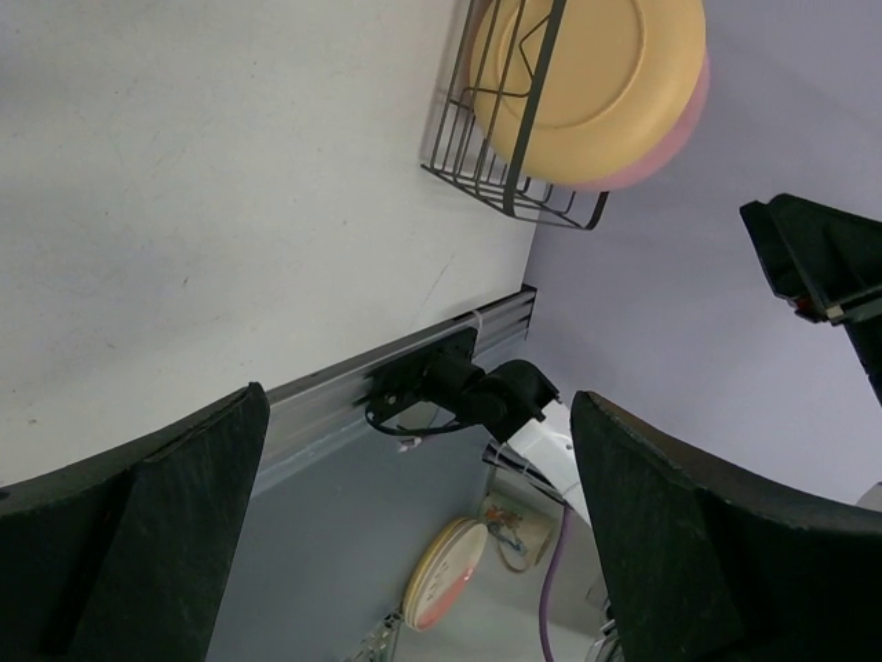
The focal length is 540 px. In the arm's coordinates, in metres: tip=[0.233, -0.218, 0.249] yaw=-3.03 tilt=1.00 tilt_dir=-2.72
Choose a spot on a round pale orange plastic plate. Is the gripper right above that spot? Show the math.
Round pale orange plastic plate: at (629, 55)
Going straight down, the gripper lands at: (22, 207)
Gap right in the picture ~ 0.365 m
Gap up in the picture ~ 0.039 m
Picture right, in the arm's axes = (cos(yaw), sin(yaw)) = (cos(-3.03), sin(-3.03)) = (-0.994, -0.111)
Picture up, in the arm's axes = (-sin(yaw), cos(yaw)) = (0.111, -0.994)
Move = gap right * picture right + gap up * picture up = 0.365 * (-0.994, -0.111) + 0.039 * (0.111, -0.994) = (-0.358, -0.079) m
Goal = tip + move = (0.233, -0.218) + (-0.358, -0.079) = (-0.125, -0.297) m
Distance to move = sqrt((-0.358)**2 + (-0.079)**2) = 0.367 m
Lined up (within 0.02 m)? 0.367 >= 0.02, so no
